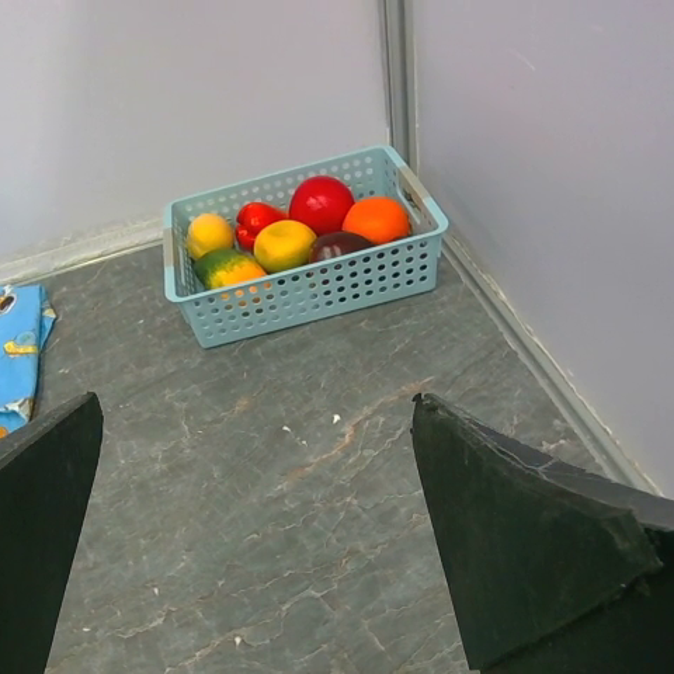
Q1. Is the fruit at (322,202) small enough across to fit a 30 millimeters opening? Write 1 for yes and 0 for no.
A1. 0

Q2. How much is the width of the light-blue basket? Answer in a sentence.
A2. Width-wise, the light-blue basket comes in at 295 millimeters.

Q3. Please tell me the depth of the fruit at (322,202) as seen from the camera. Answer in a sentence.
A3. The fruit at (322,202) sits 653 millimeters from the camera.

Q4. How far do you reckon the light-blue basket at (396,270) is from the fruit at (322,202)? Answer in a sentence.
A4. The real-world distance between the light-blue basket at (396,270) and the fruit at (322,202) is approximately 141 millimeters.

